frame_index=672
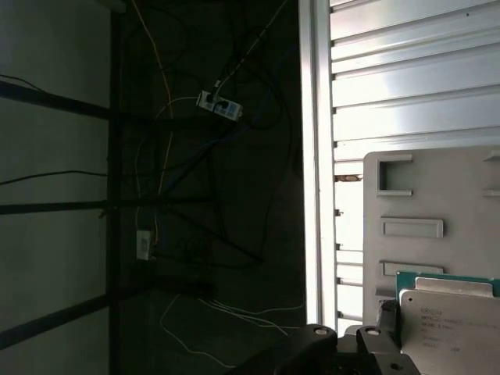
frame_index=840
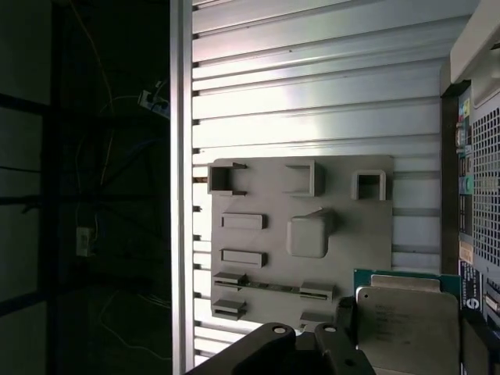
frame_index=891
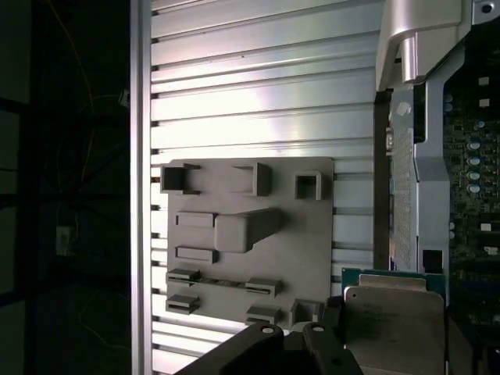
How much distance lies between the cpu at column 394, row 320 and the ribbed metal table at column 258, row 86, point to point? 0.27m
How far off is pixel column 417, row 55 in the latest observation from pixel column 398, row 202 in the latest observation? 0.11m
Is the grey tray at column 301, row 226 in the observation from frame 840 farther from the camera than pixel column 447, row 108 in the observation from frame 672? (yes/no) No
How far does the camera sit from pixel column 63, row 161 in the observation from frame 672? 1.33m
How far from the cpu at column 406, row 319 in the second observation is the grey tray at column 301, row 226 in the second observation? 0.08m
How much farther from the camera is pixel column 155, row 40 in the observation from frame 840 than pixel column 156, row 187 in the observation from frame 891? 0.98m
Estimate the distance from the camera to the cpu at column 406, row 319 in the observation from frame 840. 0.15m
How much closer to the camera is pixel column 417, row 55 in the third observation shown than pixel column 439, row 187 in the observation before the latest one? 0.12m
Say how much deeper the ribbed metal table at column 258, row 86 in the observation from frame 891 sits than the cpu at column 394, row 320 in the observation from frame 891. 0.20m
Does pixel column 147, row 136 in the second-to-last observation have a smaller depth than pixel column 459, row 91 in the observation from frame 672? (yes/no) No
